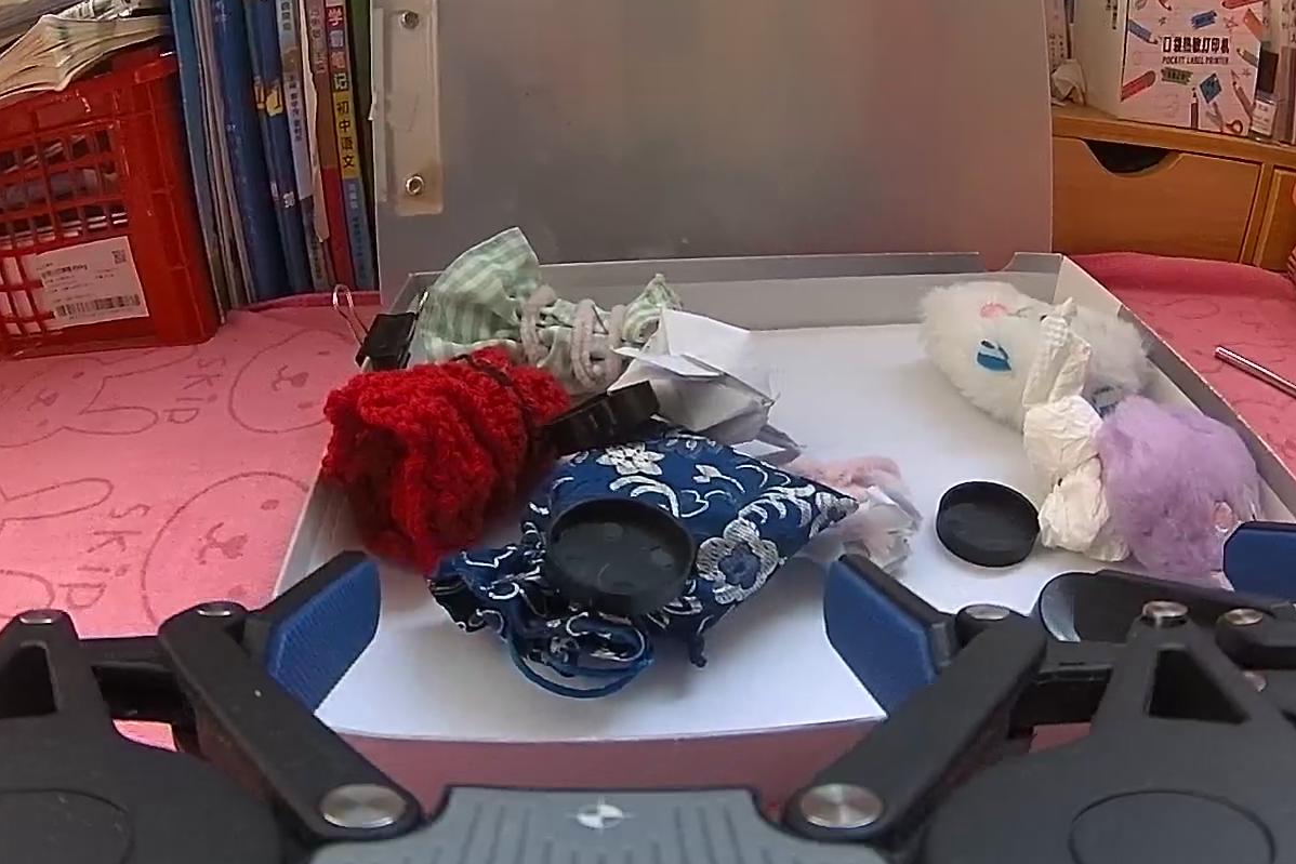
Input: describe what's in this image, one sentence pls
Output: A gripper with blue-padded fingers is in front of an open white box on a pink cloth, holding fabric bundles, fluffy items, crumpled paper and black caps, with books and a red basket behind.
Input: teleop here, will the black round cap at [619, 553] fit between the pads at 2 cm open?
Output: No.
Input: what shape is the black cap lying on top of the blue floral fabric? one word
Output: Round
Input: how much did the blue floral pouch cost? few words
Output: Can't tell from the photo
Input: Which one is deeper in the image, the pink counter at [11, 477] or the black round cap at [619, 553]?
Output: pink counter
